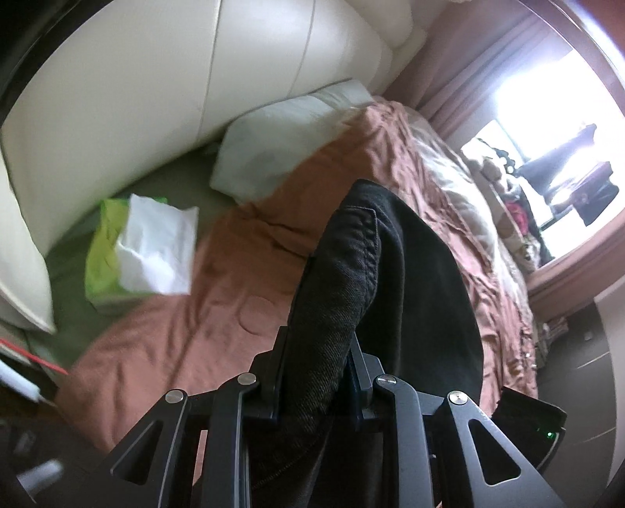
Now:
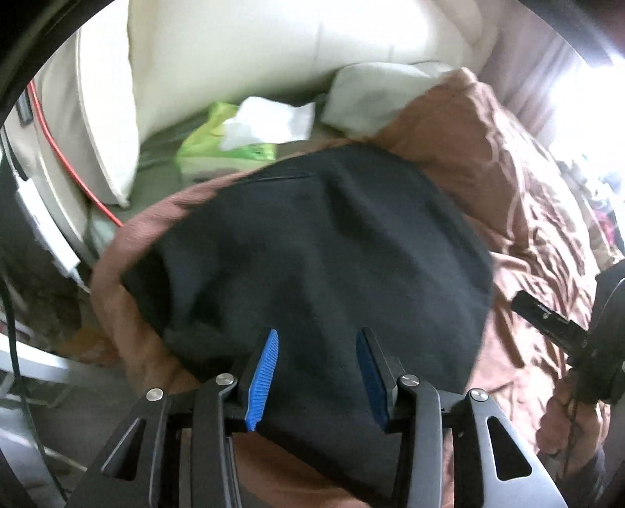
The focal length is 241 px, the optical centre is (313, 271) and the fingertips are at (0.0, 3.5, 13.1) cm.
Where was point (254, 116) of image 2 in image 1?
[142, 240]
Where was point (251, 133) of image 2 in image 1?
[142, 273]
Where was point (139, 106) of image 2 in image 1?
[32, 230]
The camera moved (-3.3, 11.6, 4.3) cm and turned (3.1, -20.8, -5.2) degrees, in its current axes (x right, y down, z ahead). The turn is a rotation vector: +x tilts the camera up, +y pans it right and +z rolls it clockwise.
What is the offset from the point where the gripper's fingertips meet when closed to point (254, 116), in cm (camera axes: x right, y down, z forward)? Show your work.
Match in image 1: (142, 240)
Lens distortion: too large to triangulate
Depth by eye ≈ 20.0 cm
Right of the camera ≈ -5.9 cm
Down from the camera ≈ -15.5 cm
Offset = (right, down, depth) - fingertips = (-5.9, -15.5, 20.0) - (0.0, 3.5, 13.1) = (-5.9, -19.0, 6.9) cm
Between the fingers? no
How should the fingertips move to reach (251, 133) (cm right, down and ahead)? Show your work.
Match in image 1: (142, 273)
Lens distortion: too large to triangulate
Depth by eye ≈ 18.6 cm
Right of the camera ≈ -5.6 cm
Down from the camera ≈ -12.4 cm
Offset = (right, down, depth) - fingertips = (-5.6, -12.4, 18.6) - (0.0, 3.5, 13.1) = (-5.6, -15.9, 5.5) cm
Between the fingers? no
